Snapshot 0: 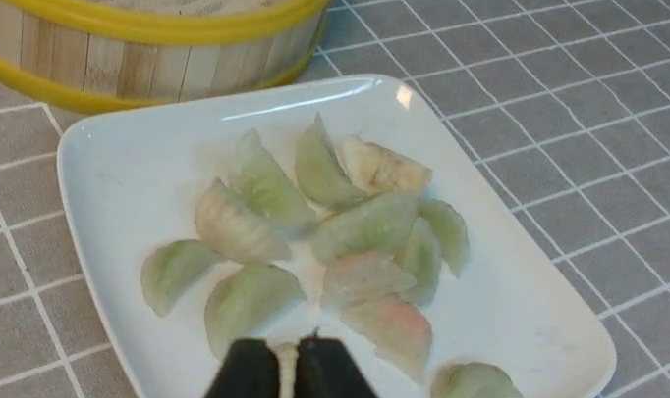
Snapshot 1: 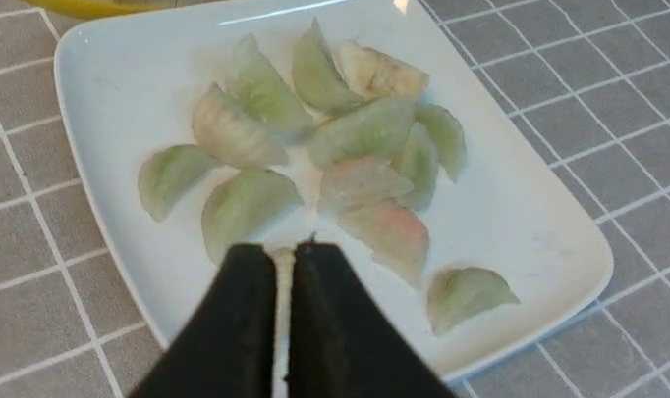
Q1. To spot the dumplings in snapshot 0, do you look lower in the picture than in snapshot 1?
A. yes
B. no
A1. A. yes

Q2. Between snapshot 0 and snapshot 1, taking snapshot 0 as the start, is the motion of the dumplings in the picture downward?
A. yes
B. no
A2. B. no

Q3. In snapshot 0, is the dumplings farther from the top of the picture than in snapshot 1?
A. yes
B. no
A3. A. yes

